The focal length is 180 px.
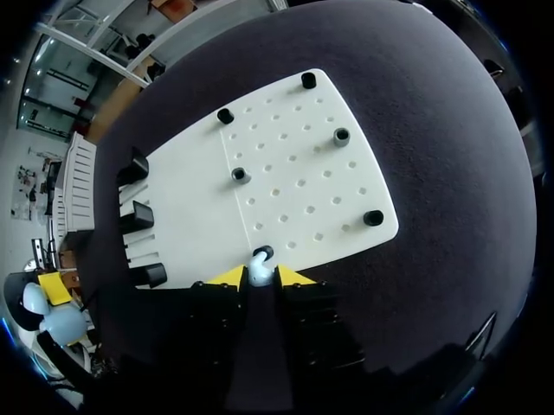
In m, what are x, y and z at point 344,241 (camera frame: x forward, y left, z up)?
(0.118, -0.054, -0.028)

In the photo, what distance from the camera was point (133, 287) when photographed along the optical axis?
192mm

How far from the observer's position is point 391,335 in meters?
0.098

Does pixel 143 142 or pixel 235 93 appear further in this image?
pixel 143 142

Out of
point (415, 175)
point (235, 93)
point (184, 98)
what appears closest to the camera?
point (415, 175)

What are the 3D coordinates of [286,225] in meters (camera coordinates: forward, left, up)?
(0.131, -0.015, -0.017)

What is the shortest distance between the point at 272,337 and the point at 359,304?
0.265 ft

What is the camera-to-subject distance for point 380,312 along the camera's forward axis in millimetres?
106

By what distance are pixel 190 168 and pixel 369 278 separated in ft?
0.600

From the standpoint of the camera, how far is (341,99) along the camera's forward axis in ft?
0.417

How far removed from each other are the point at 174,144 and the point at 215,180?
74 millimetres

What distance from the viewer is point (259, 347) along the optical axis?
0.133 metres

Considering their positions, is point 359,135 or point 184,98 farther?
point 184,98

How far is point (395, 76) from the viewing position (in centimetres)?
11.6

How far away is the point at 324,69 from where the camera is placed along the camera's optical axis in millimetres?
139

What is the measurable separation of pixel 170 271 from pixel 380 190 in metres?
0.203

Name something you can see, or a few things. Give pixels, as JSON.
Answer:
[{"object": "white earbud", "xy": [258, 273]}]

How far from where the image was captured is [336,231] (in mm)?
121
